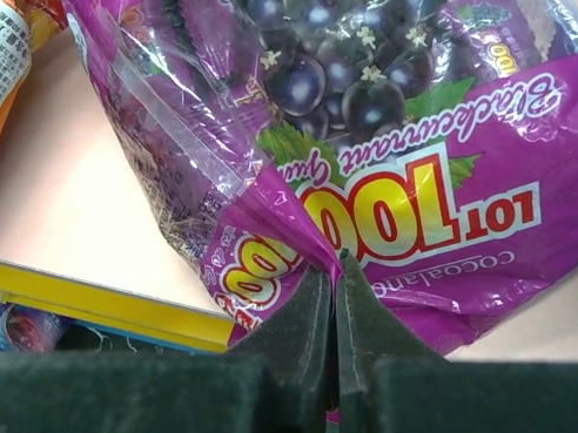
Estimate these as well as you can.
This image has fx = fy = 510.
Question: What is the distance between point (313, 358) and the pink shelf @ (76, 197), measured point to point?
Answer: approximately 136 mm

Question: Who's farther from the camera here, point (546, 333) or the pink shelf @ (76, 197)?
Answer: the pink shelf @ (76, 197)

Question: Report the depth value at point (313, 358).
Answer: approximately 79 mm

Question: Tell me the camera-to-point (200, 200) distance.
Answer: approximately 136 mm

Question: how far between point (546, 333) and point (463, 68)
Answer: approximately 89 mm

